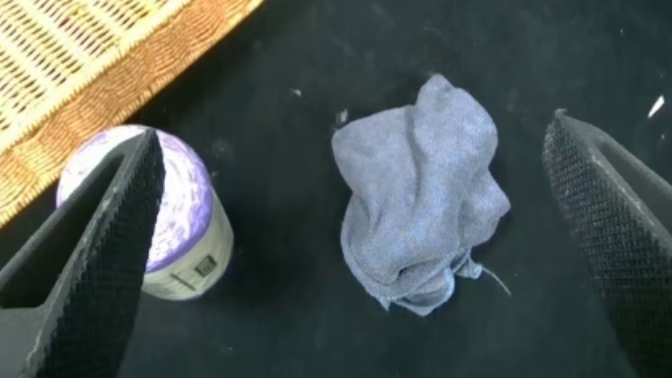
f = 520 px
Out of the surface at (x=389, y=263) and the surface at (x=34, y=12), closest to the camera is the surface at (x=389, y=263).
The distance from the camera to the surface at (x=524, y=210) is 0.34 m.
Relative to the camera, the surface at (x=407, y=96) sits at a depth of 0.36 m.
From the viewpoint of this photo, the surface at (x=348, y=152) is 0.30 m away.
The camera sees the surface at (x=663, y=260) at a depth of 0.09 m.
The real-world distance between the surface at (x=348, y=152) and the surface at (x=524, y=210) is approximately 0.13 m.
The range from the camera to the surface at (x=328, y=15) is 0.37 m.
